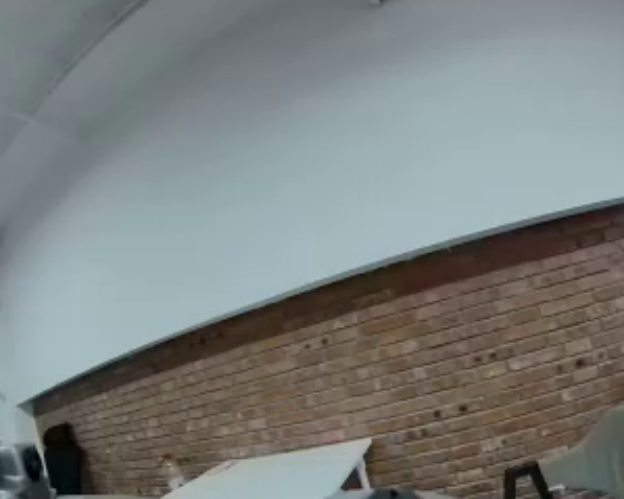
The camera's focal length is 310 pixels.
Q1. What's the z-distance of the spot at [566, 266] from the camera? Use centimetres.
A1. 98.7

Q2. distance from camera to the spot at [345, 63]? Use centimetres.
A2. 146.2

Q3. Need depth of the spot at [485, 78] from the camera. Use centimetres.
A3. 119.3

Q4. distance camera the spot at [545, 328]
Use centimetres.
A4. 95.9

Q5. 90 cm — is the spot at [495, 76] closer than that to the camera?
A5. no

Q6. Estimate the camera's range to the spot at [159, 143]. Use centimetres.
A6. 182.4

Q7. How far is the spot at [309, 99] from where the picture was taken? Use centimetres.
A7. 147.7

